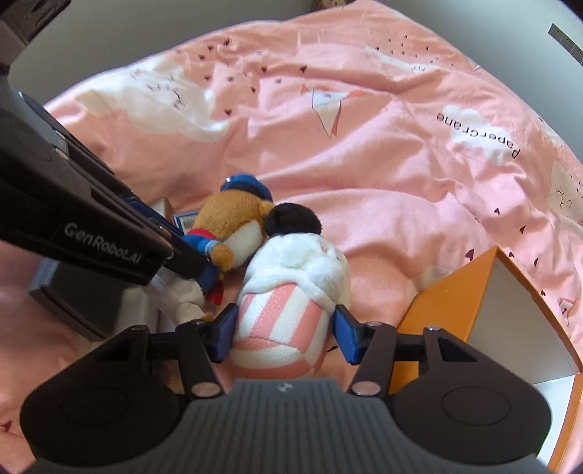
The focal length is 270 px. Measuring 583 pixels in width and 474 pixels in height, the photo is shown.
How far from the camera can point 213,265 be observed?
16.3 centimetres

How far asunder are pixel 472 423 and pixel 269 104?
39.2 centimetres

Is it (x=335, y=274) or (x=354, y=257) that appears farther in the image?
(x=354, y=257)

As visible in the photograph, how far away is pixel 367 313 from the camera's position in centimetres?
23.4

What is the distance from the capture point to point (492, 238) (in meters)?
0.303

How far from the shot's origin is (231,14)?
1051 mm

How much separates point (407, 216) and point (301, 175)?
0.117 metres

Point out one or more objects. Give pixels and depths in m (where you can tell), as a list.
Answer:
- white plush toy (291,291): 0.133 m
- orange box (484,302)

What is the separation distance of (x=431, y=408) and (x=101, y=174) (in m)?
0.175

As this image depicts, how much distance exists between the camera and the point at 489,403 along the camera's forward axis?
4.2cm

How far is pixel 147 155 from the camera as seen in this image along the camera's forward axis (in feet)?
0.747

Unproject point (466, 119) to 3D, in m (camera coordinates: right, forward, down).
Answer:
(0.331, 0.385, -0.233)

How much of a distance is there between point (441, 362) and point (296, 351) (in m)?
0.064

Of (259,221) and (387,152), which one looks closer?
(259,221)

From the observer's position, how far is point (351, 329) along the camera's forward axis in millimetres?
104

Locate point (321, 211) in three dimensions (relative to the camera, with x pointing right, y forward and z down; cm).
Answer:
(3.4, 26.5, -3.4)

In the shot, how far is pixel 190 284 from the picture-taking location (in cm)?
14.5

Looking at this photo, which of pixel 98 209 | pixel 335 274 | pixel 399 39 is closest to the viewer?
pixel 98 209
